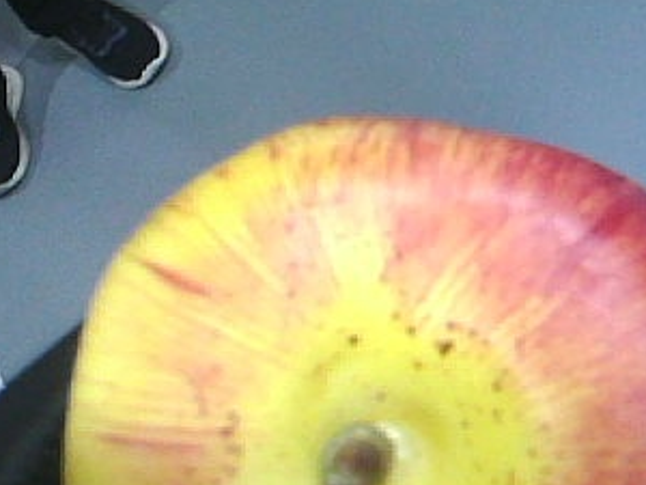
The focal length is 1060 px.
| the point at (535, 33) or the point at (237, 376) in front | point at (237, 376) |
| the point at (65, 408) compared to the point at (82, 240), nearer | point at (65, 408) |
| lens-to-point at (255, 477) distance (centimetres) | 9 |
| depth of the point at (584, 255) (centimetres) | 9 |
| direct distance the point at (309, 50)–the point at (535, 33) (centimetres) | 38 |
